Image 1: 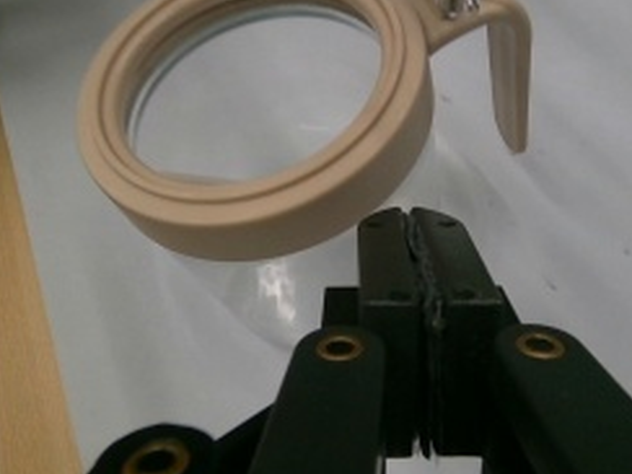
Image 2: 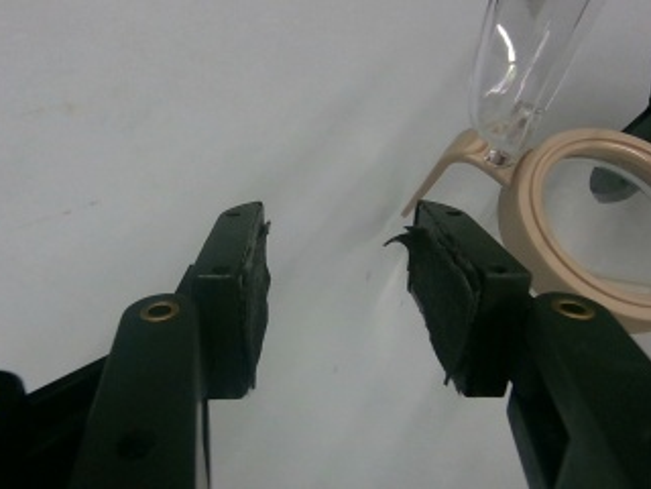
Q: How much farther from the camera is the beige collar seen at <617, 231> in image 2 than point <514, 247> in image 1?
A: 9.8 cm
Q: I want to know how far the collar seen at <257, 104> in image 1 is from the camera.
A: 24.4 cm
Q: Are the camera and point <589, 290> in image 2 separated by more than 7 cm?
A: yes
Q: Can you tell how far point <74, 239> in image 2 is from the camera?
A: 22.4 cm
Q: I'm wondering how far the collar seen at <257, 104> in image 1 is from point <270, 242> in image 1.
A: 14.5 cm
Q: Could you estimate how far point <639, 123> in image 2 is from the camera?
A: 21.2 cm
